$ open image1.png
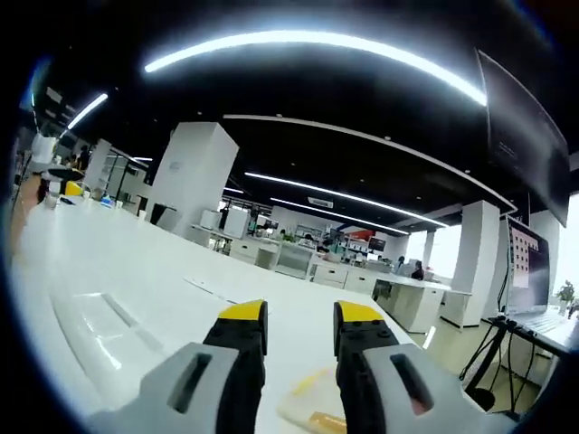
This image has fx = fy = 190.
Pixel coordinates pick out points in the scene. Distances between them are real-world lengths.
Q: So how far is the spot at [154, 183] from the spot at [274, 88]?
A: 9 ft
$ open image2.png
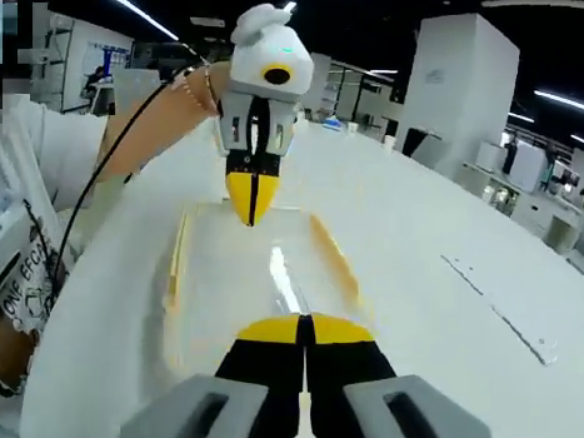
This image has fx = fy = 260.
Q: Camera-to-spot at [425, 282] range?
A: Estimated at 1 ft.
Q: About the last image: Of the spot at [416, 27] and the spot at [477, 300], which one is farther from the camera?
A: The more distant is the spot at [416, 27].
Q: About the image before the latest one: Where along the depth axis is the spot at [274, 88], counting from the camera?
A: The spot at [274, 88] sits about 7 ft away.
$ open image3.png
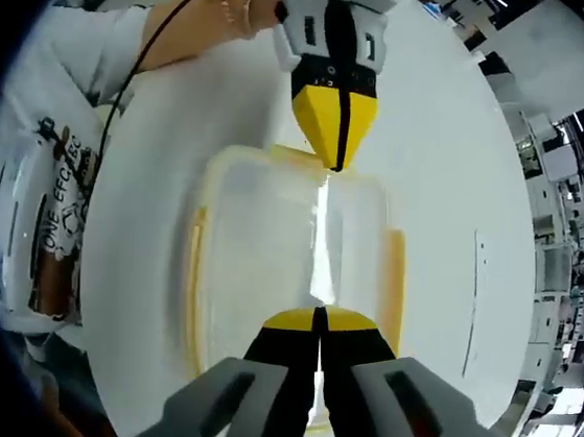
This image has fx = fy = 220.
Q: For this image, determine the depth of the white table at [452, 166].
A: The white table at [452, 166] sits about 1 ft away.
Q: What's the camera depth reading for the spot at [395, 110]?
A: Estimated at 1 ft.
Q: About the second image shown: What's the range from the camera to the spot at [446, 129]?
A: The spot at [446, 129] sits about 8 ft away.
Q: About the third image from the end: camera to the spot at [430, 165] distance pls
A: I'd say 9 ft.
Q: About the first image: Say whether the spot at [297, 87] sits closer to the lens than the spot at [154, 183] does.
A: Yep
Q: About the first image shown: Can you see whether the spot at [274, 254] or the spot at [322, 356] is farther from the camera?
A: It's the spot at [274, 254].
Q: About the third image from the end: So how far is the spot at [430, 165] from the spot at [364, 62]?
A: Just about 7 ft.
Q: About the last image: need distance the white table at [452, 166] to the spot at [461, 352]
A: 1 ft
